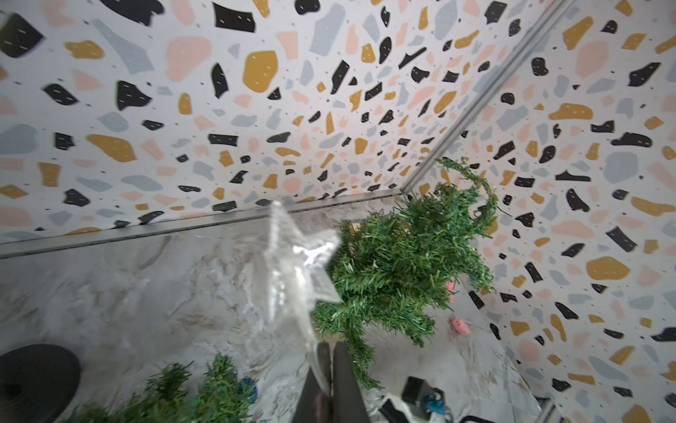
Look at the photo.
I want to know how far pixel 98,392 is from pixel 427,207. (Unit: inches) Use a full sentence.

distance from pixel 98,392 to pixel 427,207 is roughly 20.8 inches

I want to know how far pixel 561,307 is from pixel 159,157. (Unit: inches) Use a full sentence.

distance from pixel 561,307 to pixel 159,157 is roughly 37.7 inches

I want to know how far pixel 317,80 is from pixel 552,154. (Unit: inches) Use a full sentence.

distance from pixel 317,80 to pixel 552,154 is roughly 23.3 inches

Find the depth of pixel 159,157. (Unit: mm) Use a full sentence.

From the lens, pixel 159,157 is about 400 millimetres away.

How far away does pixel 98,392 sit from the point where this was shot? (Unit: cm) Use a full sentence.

From the lens, pixel 98,392 is about 35.2 centimetres away.

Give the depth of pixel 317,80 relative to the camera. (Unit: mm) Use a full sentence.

Pixel 317,80 lies at roughly 431 millimetres from the camera.

